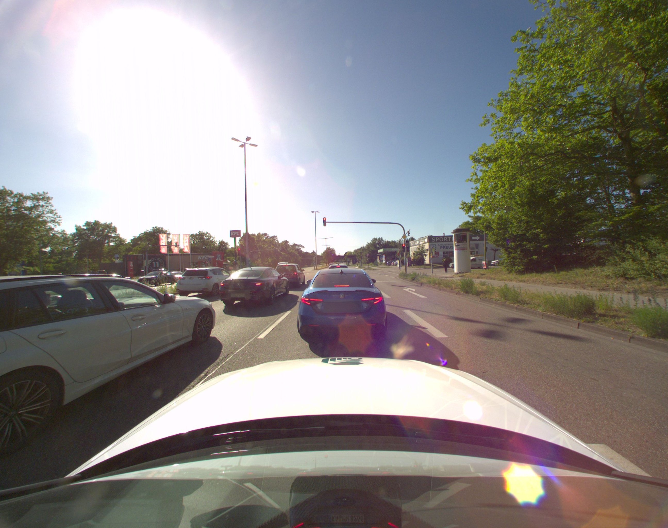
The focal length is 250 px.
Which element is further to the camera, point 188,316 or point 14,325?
point 188,316

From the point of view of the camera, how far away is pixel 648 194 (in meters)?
10.9

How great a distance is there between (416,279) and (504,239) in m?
6.16

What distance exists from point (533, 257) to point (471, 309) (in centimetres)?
876

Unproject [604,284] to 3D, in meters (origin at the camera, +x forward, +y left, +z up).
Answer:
(9.67, -10.27, -0.85)

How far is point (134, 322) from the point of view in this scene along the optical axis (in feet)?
10.8

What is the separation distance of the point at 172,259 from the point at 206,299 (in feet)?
253

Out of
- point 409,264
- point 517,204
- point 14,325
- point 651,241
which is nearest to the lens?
point 14,325

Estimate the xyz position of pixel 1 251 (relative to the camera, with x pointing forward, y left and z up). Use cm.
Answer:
(1879, 2536, 80)

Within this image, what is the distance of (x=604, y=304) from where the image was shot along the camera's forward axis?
6.53 metres

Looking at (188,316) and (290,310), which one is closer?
(188,316)

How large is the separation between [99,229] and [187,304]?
3916 inches

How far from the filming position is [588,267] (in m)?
11.8

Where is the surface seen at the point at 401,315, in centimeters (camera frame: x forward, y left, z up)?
(715, -180, -151)

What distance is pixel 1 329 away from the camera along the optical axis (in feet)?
6.87

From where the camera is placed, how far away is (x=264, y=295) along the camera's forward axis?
29.8 feet

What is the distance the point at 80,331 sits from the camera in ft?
8.69

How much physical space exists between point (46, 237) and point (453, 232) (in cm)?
3658

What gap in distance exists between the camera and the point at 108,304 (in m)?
3.11

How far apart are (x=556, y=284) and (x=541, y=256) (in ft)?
10.1

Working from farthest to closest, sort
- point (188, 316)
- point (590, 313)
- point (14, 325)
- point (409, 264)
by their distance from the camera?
1. point (409, 264)
2. point (590, 313)
3. point (188, 316)
4. point (14, 325)

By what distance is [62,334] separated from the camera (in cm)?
249
